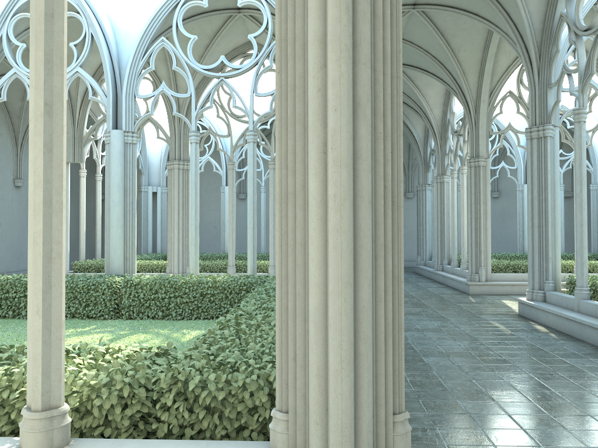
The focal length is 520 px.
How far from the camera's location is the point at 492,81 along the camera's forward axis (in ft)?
50.1

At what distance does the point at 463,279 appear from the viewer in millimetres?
16416

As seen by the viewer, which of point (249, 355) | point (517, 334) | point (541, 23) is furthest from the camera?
point (541, 23)

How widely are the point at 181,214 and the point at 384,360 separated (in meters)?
13.9

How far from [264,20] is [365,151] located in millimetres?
9720

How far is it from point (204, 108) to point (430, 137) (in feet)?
46.1

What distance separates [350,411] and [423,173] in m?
22.0

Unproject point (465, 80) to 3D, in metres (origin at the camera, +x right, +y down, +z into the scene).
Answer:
(4.88, -4.23, 15.22)

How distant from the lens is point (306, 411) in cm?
274

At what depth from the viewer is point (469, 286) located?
15.4 metres

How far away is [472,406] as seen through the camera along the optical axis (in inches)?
209

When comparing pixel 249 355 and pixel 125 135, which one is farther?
pixel 125 135

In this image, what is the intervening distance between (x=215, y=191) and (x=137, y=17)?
54.1 feet

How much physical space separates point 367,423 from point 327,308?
2.01 feet

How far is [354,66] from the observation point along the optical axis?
2.66 m

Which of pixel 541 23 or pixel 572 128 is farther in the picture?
pixel 572 128

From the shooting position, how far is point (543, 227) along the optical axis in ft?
35.6

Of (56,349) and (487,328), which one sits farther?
(487,328)

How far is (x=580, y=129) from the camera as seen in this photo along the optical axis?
30.9 feet

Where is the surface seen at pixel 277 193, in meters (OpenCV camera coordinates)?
(-0.12, -0.17, 2.87)

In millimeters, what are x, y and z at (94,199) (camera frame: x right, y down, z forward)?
(-11182, -1356, 28293)

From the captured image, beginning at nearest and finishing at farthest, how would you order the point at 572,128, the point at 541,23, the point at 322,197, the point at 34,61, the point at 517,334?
the point at 322,197
the point at 34,61
the point at 517,334
the point at 541,23
the point at 572,128

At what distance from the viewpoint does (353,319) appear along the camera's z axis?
2.58 meters
